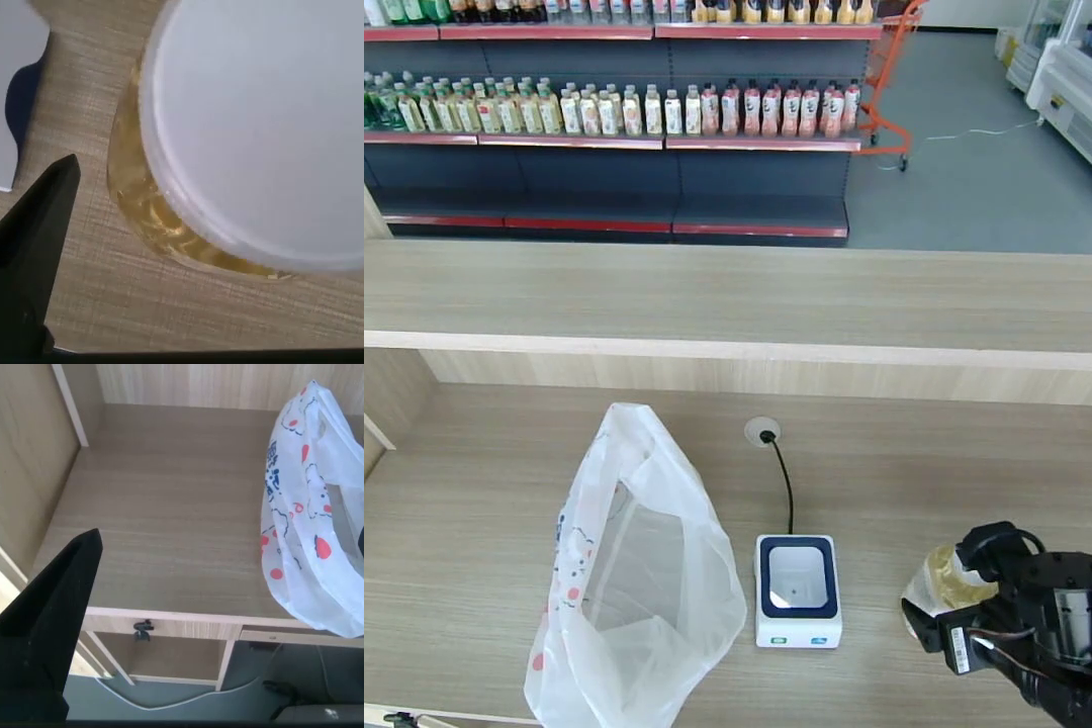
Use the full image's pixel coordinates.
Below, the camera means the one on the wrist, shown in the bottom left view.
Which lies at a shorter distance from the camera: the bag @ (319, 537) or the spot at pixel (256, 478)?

The bag @ (319, 537)

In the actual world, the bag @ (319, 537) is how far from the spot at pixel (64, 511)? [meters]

~0.38 meters

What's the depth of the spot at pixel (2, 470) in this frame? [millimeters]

~435 millimeters

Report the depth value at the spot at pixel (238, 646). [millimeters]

~1083 millimeters

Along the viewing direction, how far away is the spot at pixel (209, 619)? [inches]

~17 inches

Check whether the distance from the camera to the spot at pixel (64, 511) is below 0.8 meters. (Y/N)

Y

